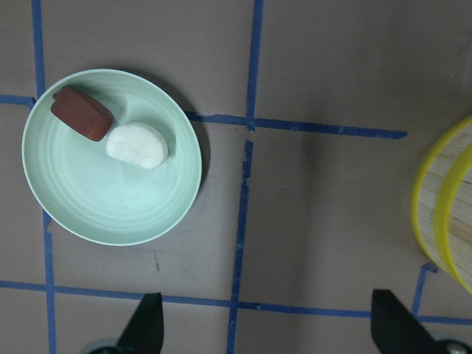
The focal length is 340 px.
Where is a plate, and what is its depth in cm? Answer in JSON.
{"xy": [108, 200], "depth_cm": 41.4}
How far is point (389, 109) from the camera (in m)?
0.394
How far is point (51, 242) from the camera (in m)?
0.431
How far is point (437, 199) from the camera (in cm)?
36.8
